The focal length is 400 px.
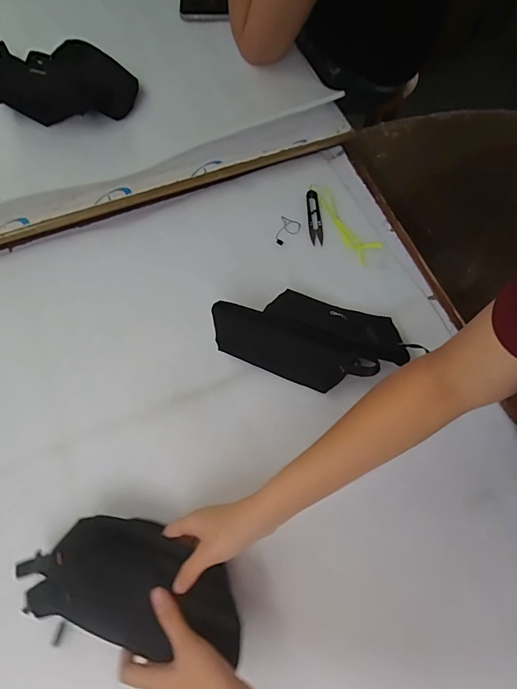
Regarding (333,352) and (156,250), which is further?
(156,250)

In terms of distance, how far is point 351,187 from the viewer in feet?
2.288

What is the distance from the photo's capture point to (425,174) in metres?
1.186

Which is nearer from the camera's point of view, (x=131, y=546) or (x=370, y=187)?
(x=131, y=546)

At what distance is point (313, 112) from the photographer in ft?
2.162

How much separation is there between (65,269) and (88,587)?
442mm

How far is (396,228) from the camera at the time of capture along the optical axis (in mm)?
659

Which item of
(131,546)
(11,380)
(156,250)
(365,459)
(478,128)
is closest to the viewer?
(365,459)

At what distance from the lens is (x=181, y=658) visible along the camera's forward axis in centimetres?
37.3

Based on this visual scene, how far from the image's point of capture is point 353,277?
2.112 feet

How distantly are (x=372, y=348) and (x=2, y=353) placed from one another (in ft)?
1.712

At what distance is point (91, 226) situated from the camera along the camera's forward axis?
2.115 ft

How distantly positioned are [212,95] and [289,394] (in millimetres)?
659

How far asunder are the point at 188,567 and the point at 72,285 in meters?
0.443

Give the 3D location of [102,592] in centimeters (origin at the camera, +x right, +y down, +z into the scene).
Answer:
(-15.3, 24.4, 40.6)

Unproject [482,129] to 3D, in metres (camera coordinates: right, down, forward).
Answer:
(0.577, -0.555, 1.017)

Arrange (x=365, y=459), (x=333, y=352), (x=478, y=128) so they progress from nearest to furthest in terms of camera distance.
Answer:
1. (x=365, y=459)
2. (x=333, y=352)
3. (x=478, y=128)

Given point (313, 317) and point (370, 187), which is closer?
point (313, 317)

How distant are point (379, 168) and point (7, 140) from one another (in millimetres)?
894

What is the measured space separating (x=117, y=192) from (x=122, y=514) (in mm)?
466

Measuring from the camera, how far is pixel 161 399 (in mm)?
559

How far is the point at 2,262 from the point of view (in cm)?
62.2

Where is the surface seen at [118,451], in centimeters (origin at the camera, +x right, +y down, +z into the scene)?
(-18.4, 14.2, 54.2)
